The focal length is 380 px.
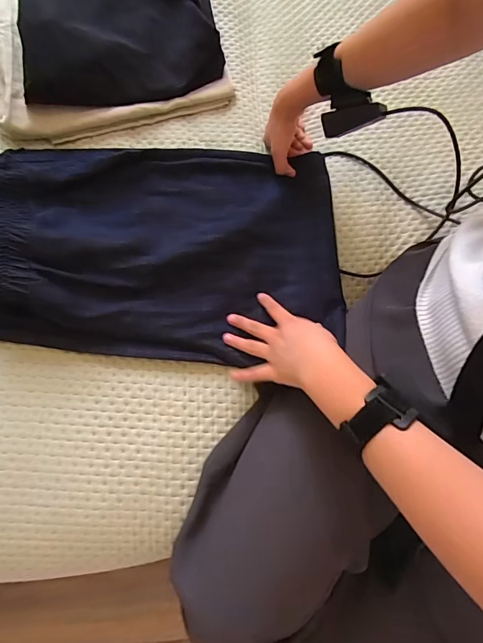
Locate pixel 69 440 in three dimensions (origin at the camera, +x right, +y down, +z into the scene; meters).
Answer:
(-0.196, 0.128, 0.451)

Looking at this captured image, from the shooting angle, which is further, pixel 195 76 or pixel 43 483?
pixel 195 76

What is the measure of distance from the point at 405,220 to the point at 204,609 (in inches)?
20.14

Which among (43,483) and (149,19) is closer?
(43,483)

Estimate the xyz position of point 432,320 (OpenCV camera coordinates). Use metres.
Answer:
(0.183, -0.007, 0.379)

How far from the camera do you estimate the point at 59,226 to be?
1.462 ft

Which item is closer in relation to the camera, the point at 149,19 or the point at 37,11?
the point at 37,11

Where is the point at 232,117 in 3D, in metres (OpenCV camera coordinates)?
(-0.015, -0.315, 0.546)

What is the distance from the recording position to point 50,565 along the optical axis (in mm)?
441

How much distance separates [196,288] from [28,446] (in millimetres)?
259

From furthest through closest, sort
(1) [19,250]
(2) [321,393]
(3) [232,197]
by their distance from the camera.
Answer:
(3) [232,197] > (1) [19,250] > (2) [321,393]

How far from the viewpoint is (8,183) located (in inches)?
17.12

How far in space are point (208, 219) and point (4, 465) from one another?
14.40 inches

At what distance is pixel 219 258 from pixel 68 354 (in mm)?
218

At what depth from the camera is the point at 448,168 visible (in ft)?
1.768

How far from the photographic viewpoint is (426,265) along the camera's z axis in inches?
16.36

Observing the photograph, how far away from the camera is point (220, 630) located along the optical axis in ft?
1.304

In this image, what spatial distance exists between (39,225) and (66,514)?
323 millimetres

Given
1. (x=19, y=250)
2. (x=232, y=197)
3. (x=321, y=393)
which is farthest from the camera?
(x=232, y=197)

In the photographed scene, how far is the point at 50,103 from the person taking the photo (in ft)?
1.638

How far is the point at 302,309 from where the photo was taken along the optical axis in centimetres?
48.3

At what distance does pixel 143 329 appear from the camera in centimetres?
46.7

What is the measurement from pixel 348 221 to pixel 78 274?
364mm
